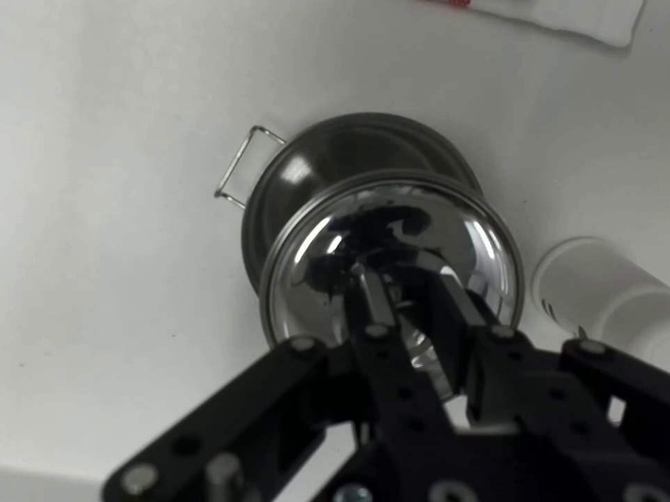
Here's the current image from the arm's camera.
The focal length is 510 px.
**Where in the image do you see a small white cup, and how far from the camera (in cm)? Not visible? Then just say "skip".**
(615, 300), 21 cm

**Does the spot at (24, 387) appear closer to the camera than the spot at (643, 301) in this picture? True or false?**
false

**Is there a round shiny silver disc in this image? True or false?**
true

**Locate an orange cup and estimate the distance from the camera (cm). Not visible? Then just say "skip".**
skip

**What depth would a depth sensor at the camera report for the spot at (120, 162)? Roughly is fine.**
22 cm

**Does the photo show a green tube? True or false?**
false

